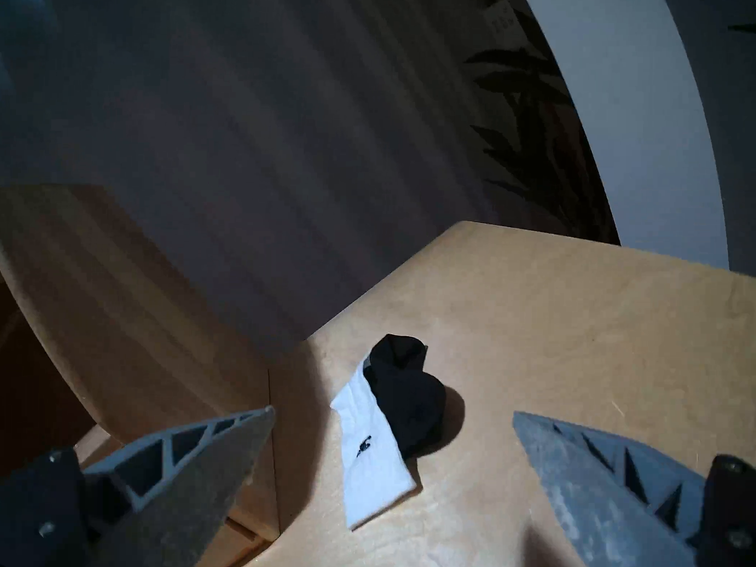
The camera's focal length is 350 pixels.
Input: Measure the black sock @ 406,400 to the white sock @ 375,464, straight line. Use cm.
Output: 5.9
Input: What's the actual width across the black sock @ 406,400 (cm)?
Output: 6.0
